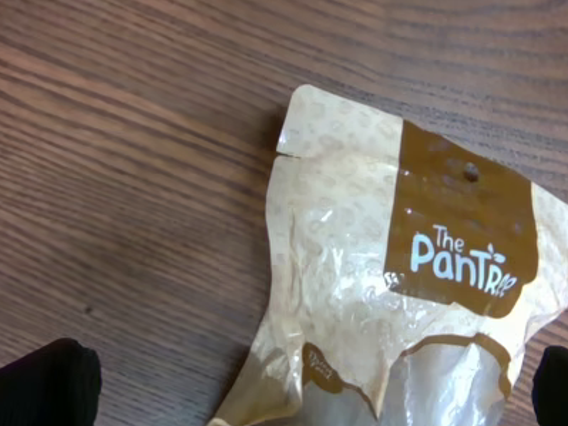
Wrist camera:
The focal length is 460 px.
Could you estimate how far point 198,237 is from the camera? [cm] 21.1 cm
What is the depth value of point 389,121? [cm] 17.0 cm
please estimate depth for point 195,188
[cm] 21.1 cm
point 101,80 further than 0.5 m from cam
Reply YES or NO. NO
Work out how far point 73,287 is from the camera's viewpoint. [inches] 8.4 in
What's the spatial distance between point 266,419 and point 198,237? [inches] 3.2 in
